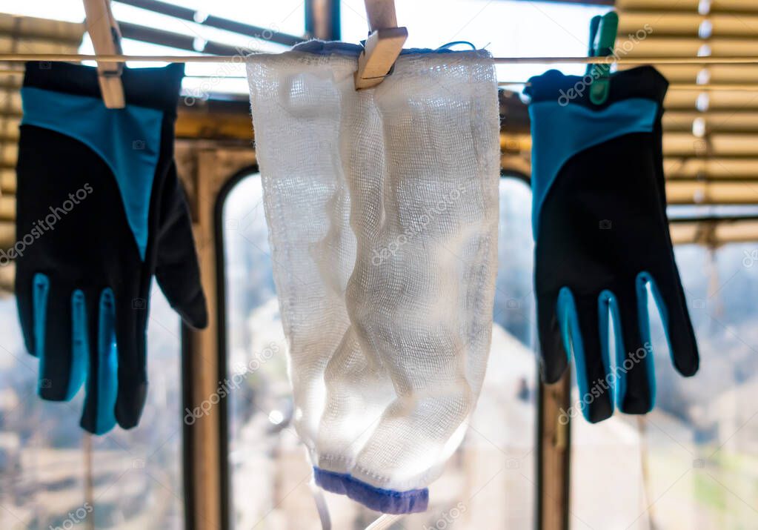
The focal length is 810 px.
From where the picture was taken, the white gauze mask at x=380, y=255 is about 44 cm away.
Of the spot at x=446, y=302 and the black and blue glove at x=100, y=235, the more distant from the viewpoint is the black and blue glove at x=100, y=235.
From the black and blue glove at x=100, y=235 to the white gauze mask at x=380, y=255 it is 22 cm.
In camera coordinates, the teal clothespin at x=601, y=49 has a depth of 51 cm.
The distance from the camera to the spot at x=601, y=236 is 56 cm.
